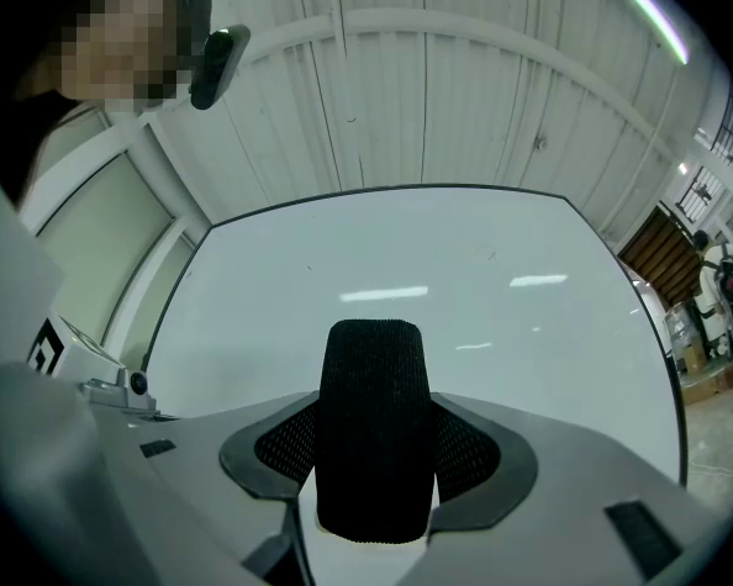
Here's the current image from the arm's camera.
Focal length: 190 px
need distance the eraser at (374, 416) to the point at (358, 342)
In cm, please. Leave out the unit.
3.9
ok so the point at (379, 358) and the point at (288, 428), which one is further away from the camera in this shot
point at (379, 358)
Checking: how far is the eraser at (374, 416) from my camera right now? In cm, please. Leave out the unit.
8.0
If you measured straight from the point at (380, 427) to the point at (288, 428) with a ruler, what would you get? In cm, please. Leave out the unit.
4.2
which of the point at (316, 374) and the point at (358, 342) does the camera see from farther away
point at (316, 374)
Estimate the camera's range to the point at (367, 369). In cm, please. Leave out the unit.
9.3
